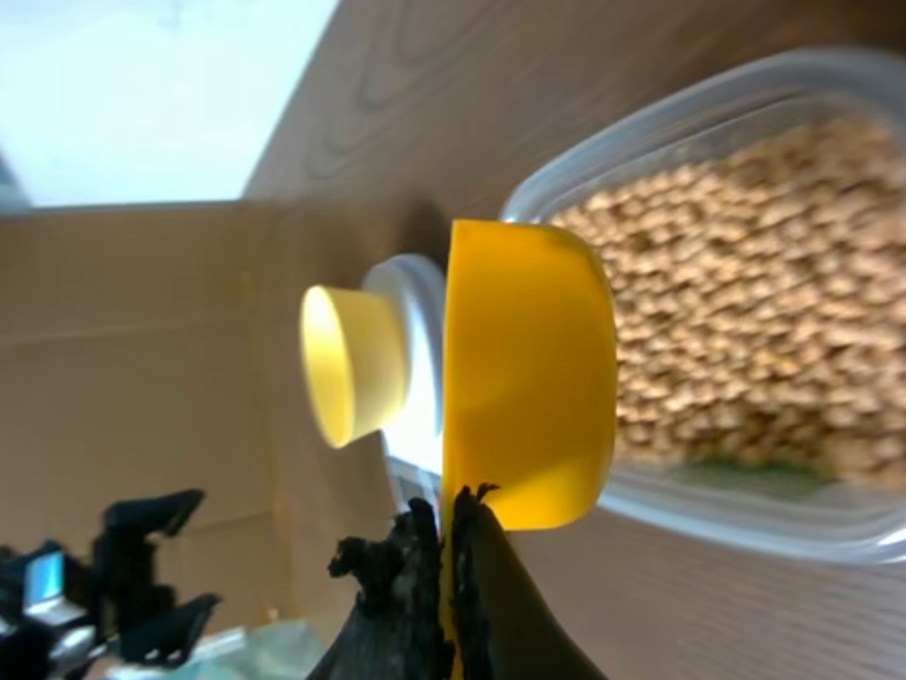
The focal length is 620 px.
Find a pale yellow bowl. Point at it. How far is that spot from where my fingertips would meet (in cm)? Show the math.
Where the fingertips would meet: pixel (425, 566), depth ≈ 9.5 cm
Pale yellow bowl: pixel (353, 347), depth ≈ 41.1 cm
Forward = object depth − fingertip depth = 41.1 − 9.5 = 31.6 cm
Right of the fingertips ≈ -4.8 cm
Down from the fingertips ≈ -2.8 cm
Total distance = √(forward² + right² + down²) = √(31.6² + (-4.8)² + (-2.8)²) = 32.1 cm
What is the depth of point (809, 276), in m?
0.160
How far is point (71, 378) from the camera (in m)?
1.087
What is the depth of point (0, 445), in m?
1.048
